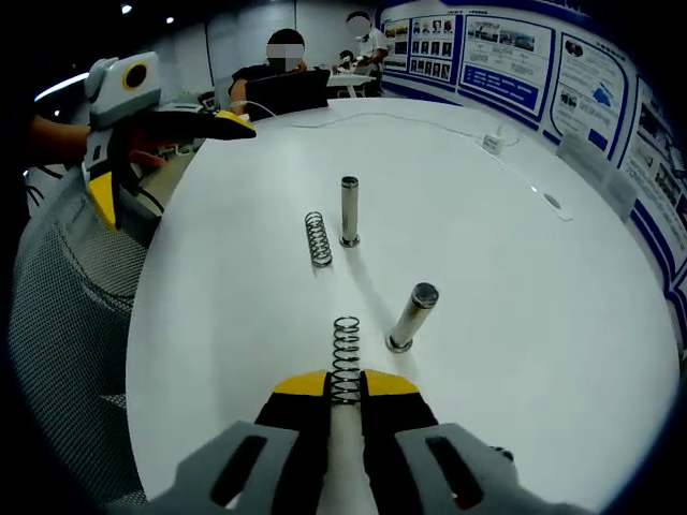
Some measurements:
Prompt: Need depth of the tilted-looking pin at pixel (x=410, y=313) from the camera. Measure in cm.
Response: Maybe 9.7 cm.

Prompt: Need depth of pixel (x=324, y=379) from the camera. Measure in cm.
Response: Maybe 10.5 cm.

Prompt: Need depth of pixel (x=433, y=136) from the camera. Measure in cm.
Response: Maybe 37.3 cm.

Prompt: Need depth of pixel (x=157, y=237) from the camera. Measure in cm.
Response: Maybe 19.7 cm.

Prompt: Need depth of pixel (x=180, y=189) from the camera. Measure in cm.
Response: Maybe 26.5 cm.

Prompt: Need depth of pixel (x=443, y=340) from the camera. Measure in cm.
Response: Maybe 13.3 cm.

